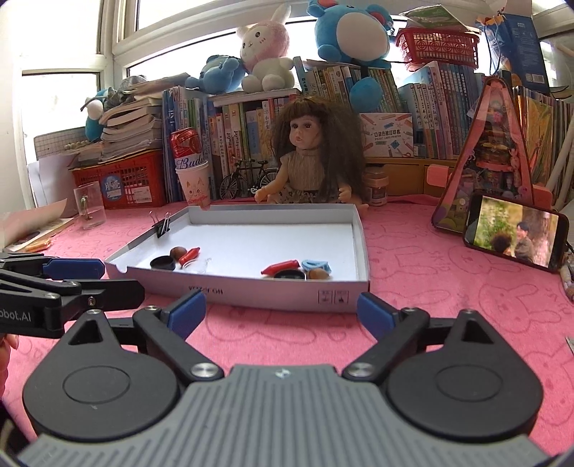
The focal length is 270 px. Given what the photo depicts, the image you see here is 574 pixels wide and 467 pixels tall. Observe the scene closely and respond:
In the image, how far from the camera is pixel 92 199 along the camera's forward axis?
519 mm

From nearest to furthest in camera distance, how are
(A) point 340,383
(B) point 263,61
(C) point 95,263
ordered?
(A) point 340,383
(C) point 95,263
(B) point 263,61

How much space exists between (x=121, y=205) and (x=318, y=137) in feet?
1.935

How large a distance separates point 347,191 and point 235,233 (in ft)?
0.654

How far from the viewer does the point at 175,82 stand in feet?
1.928

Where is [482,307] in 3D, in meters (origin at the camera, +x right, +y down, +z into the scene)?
(0.197, 0.078, 0.203)

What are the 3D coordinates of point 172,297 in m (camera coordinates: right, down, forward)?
(-0.120, 0.073, 0.263)

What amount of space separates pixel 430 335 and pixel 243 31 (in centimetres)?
86.3

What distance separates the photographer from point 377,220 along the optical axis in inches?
17.50

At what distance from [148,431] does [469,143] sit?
1.387 feet

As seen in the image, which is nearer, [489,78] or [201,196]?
[489,78]

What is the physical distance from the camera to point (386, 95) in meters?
0.527

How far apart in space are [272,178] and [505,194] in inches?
18.78

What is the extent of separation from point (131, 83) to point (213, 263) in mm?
731

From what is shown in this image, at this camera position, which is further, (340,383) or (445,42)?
(445,42)

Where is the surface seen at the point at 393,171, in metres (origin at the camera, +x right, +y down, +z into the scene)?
(0.231, -0.122, 0.527)

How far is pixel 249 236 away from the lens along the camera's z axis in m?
0.409

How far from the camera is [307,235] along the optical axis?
0.397 m

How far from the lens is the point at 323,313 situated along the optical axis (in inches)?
9.19

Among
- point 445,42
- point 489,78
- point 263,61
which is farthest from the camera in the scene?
point 263,61

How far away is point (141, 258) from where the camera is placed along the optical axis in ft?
1.109

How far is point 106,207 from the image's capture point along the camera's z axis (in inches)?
27.30
